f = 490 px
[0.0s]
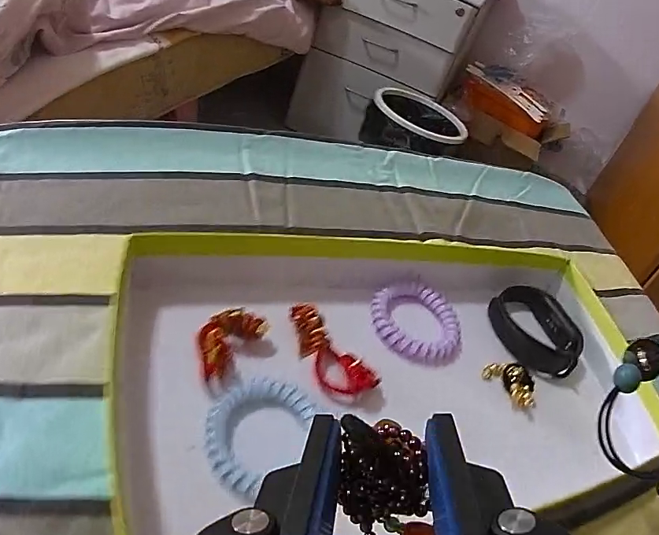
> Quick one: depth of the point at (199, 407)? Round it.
8 inches.
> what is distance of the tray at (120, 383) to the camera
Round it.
7 inches.
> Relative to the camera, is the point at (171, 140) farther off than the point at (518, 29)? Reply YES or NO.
NO.
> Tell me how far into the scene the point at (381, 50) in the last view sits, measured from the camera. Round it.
47 inches.
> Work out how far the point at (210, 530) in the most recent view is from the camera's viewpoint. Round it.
3 inches.
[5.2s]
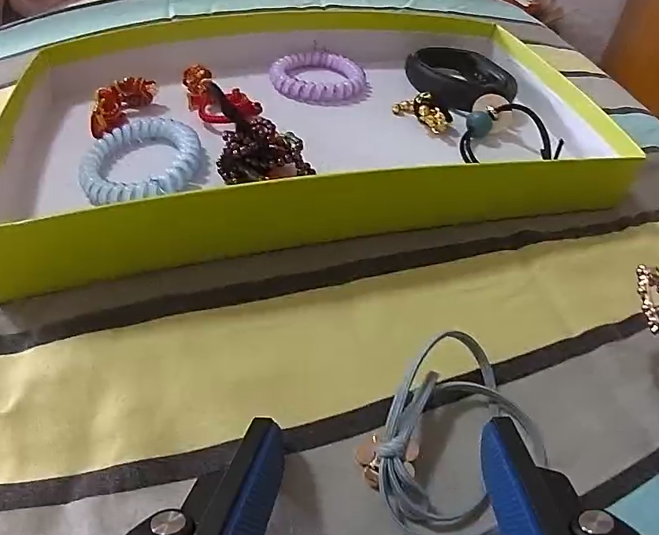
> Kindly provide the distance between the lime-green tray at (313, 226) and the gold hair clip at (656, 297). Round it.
5 inches.
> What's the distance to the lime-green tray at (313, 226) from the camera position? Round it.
6 inches.
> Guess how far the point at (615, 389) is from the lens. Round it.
6 inches.
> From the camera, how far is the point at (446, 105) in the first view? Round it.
53 inches.
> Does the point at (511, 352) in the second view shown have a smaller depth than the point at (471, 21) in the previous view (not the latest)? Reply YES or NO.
YES.
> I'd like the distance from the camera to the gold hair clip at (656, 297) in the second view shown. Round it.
5 inches.
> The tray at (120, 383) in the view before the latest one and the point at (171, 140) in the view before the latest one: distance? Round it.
8 inches.
